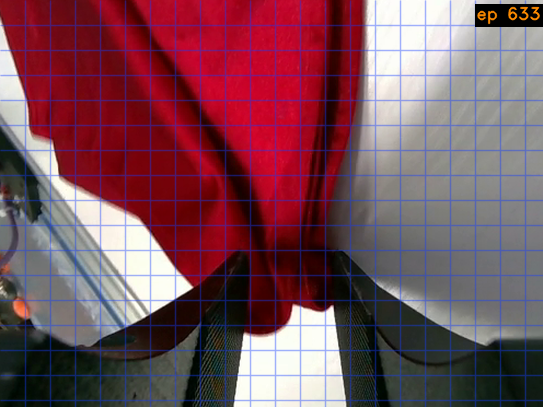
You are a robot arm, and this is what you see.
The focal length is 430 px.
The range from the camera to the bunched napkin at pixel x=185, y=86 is 0.169 m.
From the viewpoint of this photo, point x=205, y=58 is 0.153 m away.
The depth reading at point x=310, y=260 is 0.157 m.
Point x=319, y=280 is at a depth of 0.159 m.
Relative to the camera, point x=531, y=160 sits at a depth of 0.092 m.
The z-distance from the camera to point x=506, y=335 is 0.113 m.
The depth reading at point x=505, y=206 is 0.100 m.
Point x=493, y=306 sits 0.112 m from the camera.
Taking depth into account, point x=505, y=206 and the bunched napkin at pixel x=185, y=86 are 0.122 m apart.
